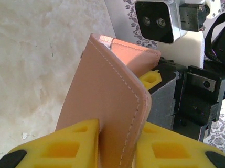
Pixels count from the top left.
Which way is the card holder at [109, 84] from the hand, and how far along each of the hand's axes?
Left 0.3 cm, up 2.0 cm, forward 0.8 cm.
